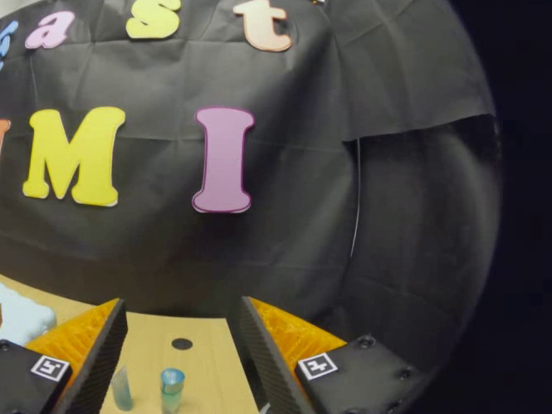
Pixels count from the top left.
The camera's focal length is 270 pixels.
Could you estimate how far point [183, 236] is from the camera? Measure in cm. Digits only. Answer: 75.3
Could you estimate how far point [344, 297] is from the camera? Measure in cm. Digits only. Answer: 97.5
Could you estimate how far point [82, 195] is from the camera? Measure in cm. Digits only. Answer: 65.4
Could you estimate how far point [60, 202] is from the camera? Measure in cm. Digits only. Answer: 64.4
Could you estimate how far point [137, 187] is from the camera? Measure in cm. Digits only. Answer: 69.8
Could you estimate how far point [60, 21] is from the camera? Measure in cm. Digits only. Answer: 54.8
